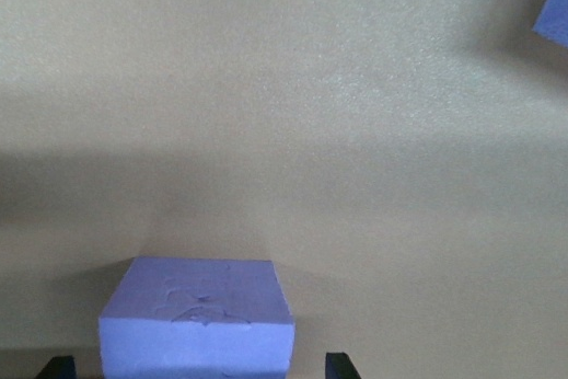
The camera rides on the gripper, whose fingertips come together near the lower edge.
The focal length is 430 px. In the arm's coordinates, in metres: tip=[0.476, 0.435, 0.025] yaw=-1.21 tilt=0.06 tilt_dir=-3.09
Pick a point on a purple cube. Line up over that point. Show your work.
Purple cube: pixel (196, 365)
Going straight down, the gripper lands at: (201, 361)
Gap right in the image ~ 0.002 m
Gap up in the image ~ 0.020 m
Image right, in the arm's axes = (cos(yaw), sin(yaw)) = (cos(-1.21), sin(-1.21)) = (0.353, -0.936)
Image up, in the arm's axes = (-sin(yaw), cos(yaw)) = (0.936, 0.353)
Move = gap right * image right + gap up * image up = 0.002 * (0.353, -0.936) + 0.020 * (0.936, 0.353) = (0.019, 0.005) m
Target = tip + move = (0.476, 0.435) + (0.019, 0.005) = (0.495, 0.440) m
Length of the move = sqrt(0.019**2 + 0.005**2) = 0.01965 m
Lined up before moving (within 0.02 m)? 0.01965 < 0.02, so yes
